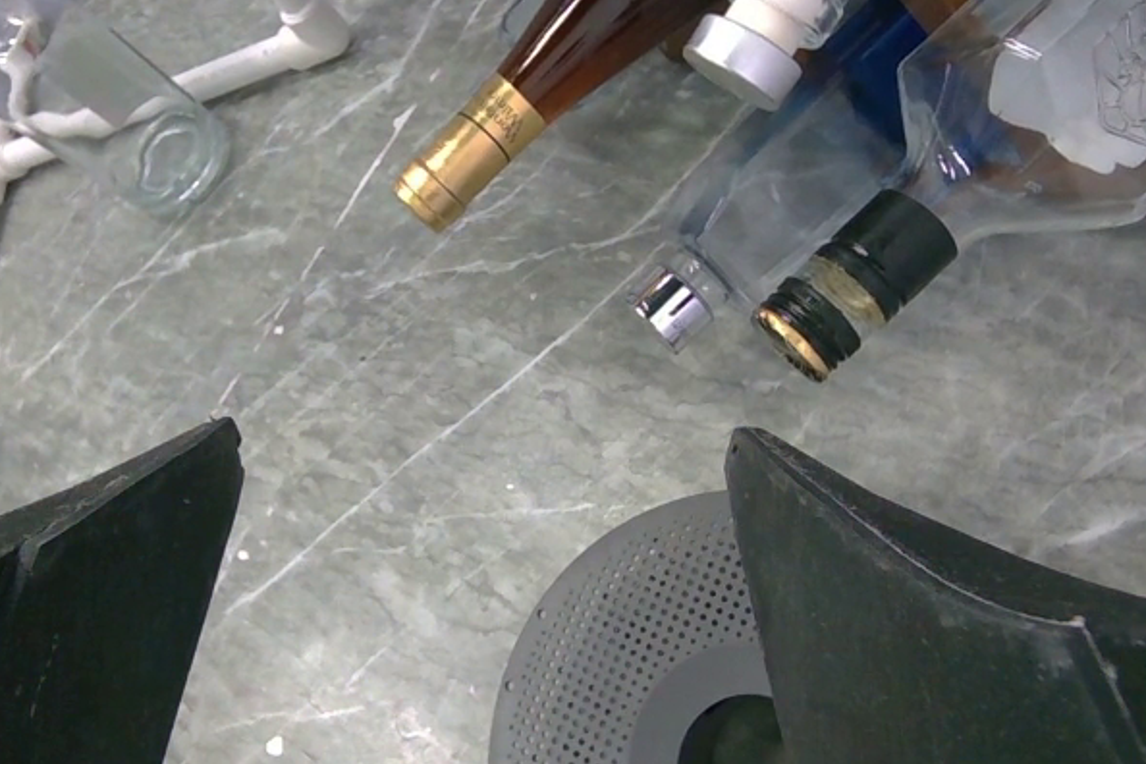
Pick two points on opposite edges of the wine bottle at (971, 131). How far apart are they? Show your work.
True span ~ 6.9 cm
Endpoints: (907, 58), (1058, 230)
Span in pixels = sqrt((1058 - 907)**2 + (230 - 58)**2) = 229 px
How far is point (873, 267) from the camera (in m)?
0.236
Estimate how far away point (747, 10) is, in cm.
23.5
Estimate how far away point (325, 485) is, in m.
0.480
